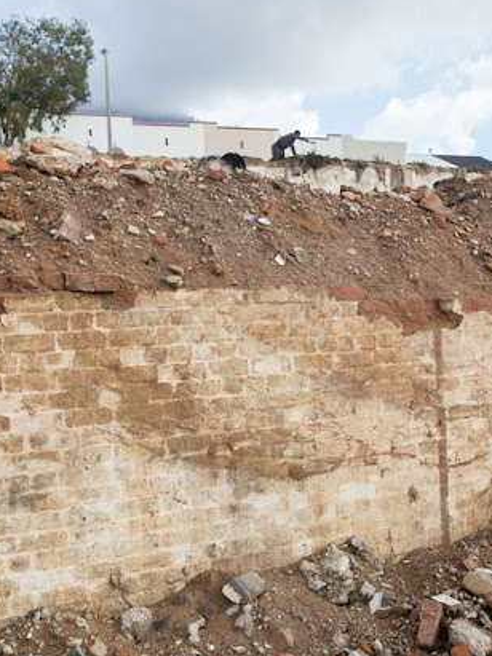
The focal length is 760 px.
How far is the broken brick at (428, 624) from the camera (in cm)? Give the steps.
Endpoints: (433, 600), (426, 649)
Real span ≈ 36.7 cm
Span in the image = √((433 - 426)² + (649 - 600)²) = 49 px
Depth = focal length × real span / span in the image = 760 × 36.7 / 49 = 569.2 cm
